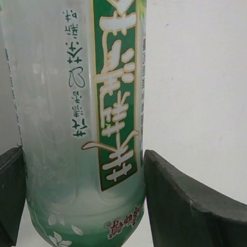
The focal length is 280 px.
Q1. Tell me the distance between the spot at pixel 163,129 and the bottle at pixel 82,94. Give it in cm.
A1. around 18 centimeters

Q2. Which has the larger depth value, the bottle at pixel 82,94 or the spot at pixel 146,242?
A2. the spot at pixel 146,242

Q3. Which is farther away in this picture, the spot at pixel 163,129 or the spot at pixel 232,194?
A3. the spot at pixel 232,194

Q4. From the camera, how far is the spot at pixel 167,92, in cm?
A4. around 26 centimeters

